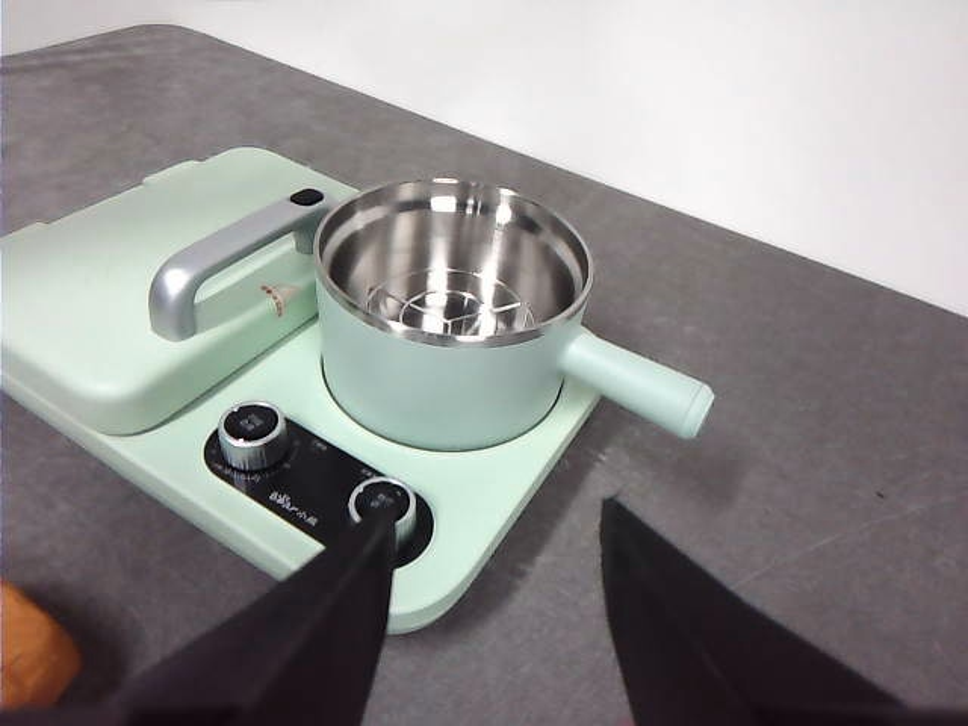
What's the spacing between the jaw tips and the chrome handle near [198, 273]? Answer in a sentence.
From the fingertips, the distance to the chrome handle near [198, 273] comes to 302 mm.
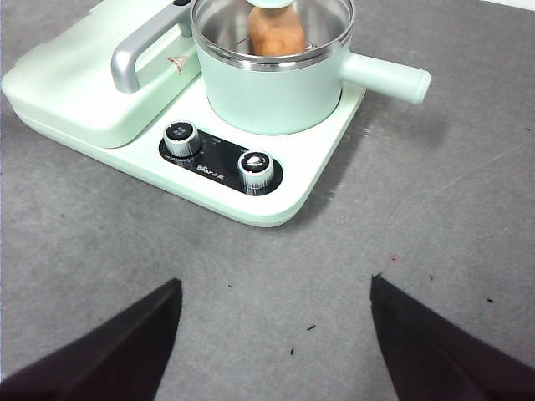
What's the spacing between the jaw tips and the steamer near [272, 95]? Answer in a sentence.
From the fingertips, the distance to the steamer near [272, 95] comes to 260 mm.
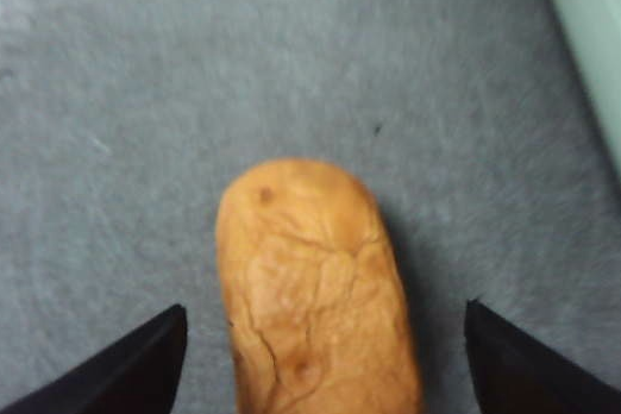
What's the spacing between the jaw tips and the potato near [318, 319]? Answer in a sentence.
From the fingertips, the distance to the potato near [318, 319] comes to 6 mm.
